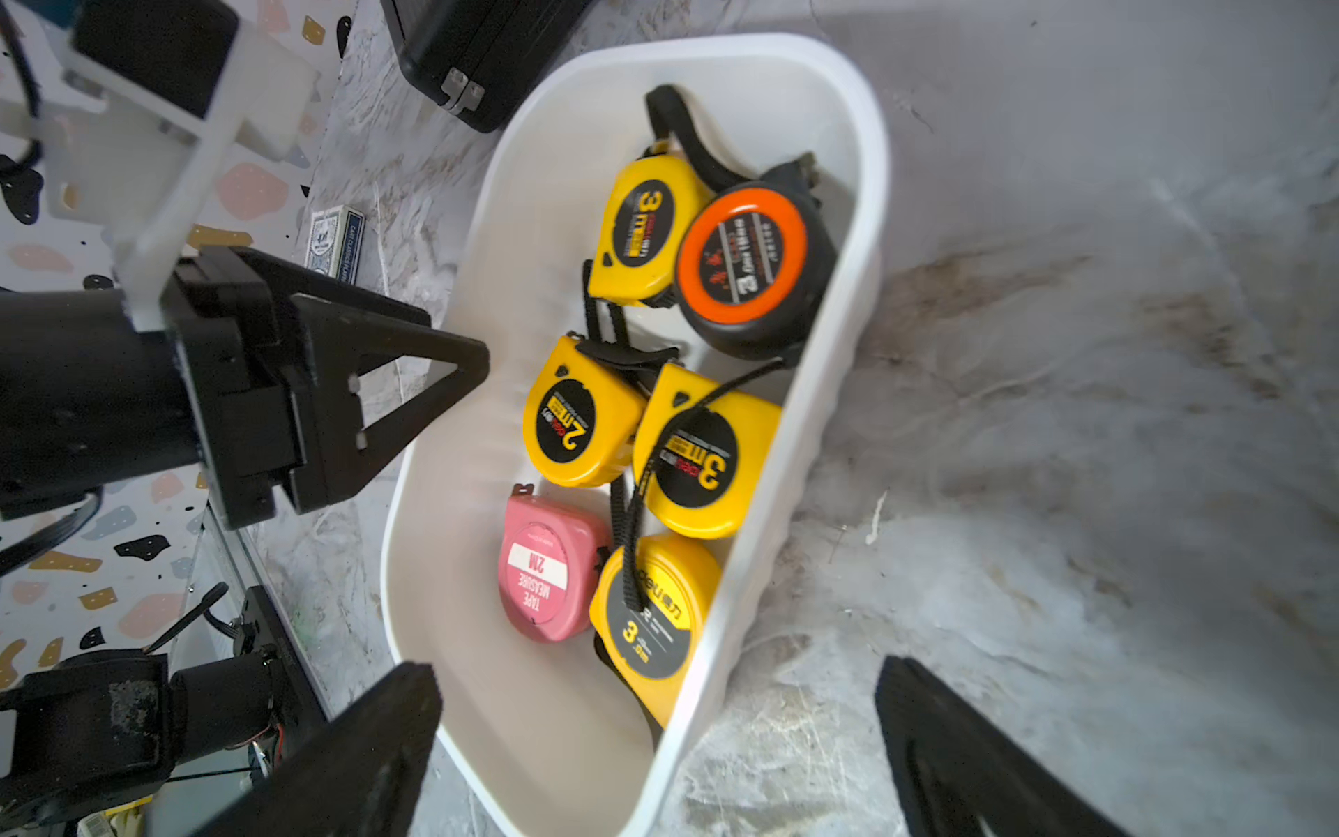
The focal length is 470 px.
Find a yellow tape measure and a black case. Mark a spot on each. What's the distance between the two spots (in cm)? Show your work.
Yellow tape measure: pixel (583, 408), depth ~ 19.3 cm
Black case: pixel (476, 50), depth ~ 26.1 cm
Gap across the image ~ 19.9 cm
Depth gap = 26.1 - 19.3 = 6.8 cm
Distance = sqrt(gap across the image**2 + depth gap**2) = sqrt(19.9**2 + 6.8**2) = 21.0 cm
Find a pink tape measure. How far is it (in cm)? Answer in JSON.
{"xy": [555, 542], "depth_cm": 20.5}
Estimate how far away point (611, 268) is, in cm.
19.0
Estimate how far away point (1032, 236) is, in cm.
14.5
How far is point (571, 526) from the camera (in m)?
0.203
